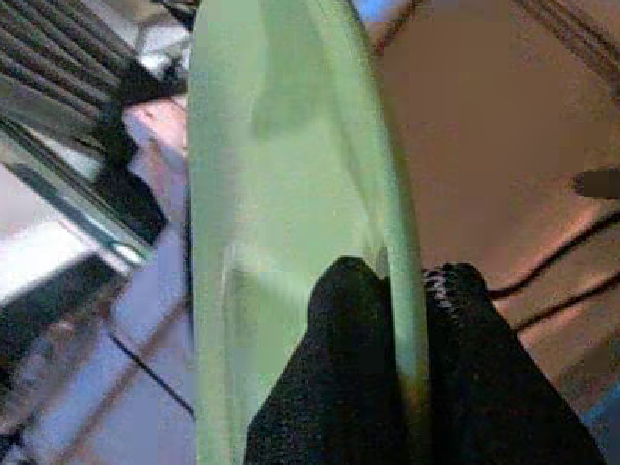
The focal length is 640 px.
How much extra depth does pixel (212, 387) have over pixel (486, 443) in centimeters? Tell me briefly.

by 16.6 cm

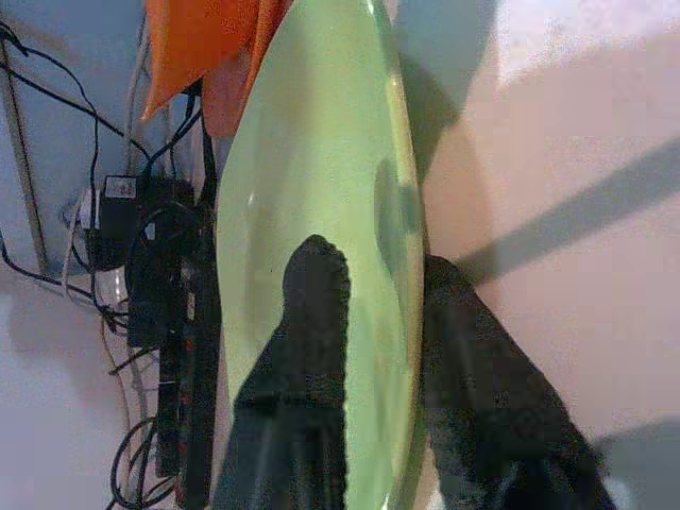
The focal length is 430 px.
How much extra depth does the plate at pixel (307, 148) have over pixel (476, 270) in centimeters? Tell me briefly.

by 8.4 cm

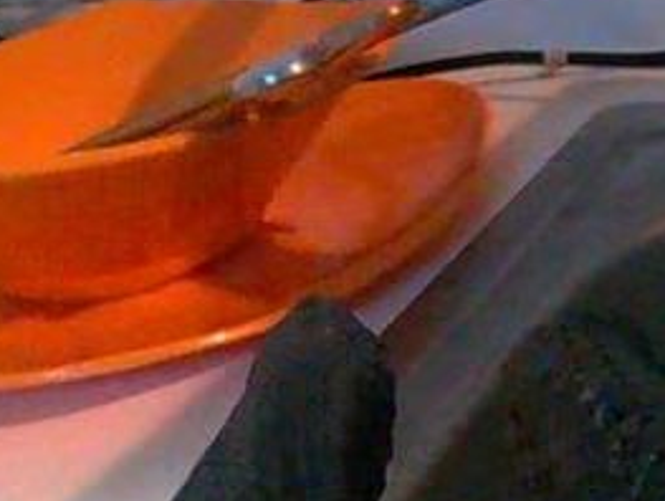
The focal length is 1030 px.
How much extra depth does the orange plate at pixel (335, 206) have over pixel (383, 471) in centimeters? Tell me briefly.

by 23.1 cm

